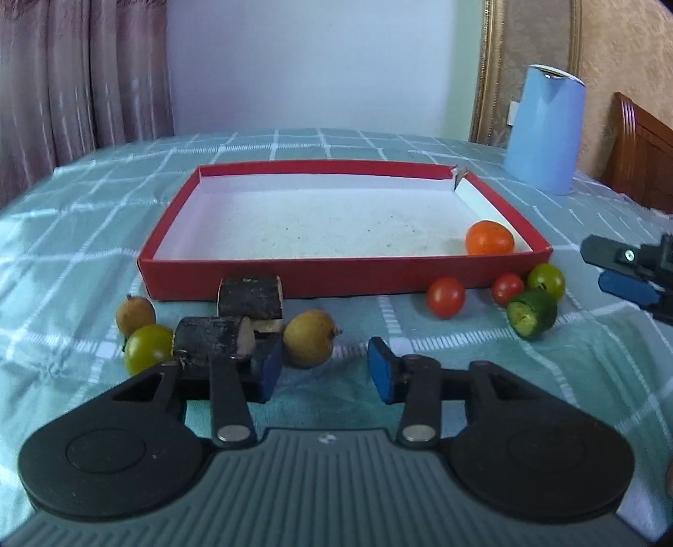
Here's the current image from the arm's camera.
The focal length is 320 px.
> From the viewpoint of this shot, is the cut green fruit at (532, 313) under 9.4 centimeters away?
No.
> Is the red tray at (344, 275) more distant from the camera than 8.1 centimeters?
Yes.
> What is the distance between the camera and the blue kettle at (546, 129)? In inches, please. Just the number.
16.2
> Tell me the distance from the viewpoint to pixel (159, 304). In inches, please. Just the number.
7.1
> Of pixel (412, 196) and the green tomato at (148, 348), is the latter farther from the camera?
No.
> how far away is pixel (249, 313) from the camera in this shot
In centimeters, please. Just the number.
15.4
